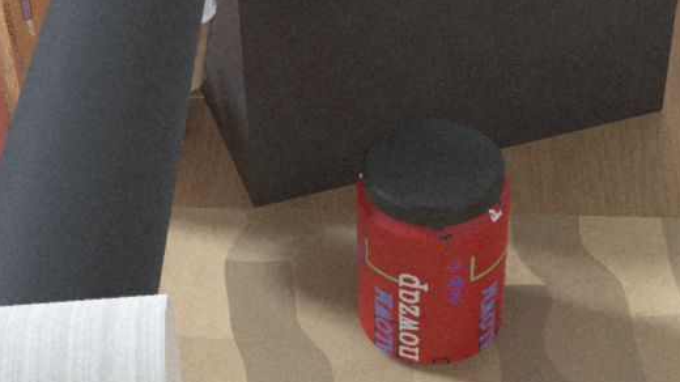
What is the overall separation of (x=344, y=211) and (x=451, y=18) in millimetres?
146

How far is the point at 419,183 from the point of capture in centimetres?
89.3

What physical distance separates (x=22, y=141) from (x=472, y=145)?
0.48m

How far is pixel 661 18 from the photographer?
1085 mm

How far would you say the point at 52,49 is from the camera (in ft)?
1.69

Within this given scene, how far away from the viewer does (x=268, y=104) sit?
1021 mm

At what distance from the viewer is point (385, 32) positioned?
39.98 inches

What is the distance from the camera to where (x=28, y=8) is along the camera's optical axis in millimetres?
992

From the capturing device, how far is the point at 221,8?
1.02m

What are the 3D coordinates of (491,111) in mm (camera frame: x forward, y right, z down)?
(1087, 102, -53)

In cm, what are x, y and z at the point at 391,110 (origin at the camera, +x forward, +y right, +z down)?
(105.8, 3.4, -5.3)

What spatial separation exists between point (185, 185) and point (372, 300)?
0.20 meters

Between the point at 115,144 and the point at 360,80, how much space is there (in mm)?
573

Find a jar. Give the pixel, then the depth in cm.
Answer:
(432,241), 88.8 cm

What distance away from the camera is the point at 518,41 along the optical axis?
3.465 ft
